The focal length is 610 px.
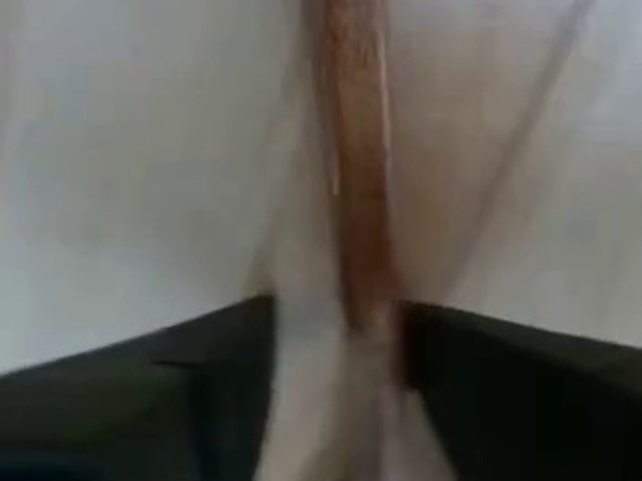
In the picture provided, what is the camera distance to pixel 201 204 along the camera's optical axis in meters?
0.096

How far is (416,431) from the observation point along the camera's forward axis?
0.115 metres

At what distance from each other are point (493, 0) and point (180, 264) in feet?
0.206

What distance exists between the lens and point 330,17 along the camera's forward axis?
85 mm

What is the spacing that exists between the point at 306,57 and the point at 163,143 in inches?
0.99

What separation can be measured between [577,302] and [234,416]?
6.9cm

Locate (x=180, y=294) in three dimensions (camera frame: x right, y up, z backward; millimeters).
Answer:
(-24, -9, -102)

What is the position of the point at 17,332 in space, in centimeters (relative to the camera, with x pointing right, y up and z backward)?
(-5.2, -1.6, -10.2)

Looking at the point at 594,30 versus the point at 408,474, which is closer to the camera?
the point at 594,30

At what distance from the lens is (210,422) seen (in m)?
0.061

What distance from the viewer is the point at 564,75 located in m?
0.093

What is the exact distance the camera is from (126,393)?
0.159 ft

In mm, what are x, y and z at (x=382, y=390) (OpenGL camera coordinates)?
(11, -27, -111)

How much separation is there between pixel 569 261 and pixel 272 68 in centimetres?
6.1

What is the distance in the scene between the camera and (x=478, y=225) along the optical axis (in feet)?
0.335

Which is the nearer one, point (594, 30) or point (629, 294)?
point (594, 30)

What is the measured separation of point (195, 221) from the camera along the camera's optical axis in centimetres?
9.7

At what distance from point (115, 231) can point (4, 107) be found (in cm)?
2.5

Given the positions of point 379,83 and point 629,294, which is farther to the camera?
point 629,294

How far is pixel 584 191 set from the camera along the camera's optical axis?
0.101 metres

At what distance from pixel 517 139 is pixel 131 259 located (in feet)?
0.213
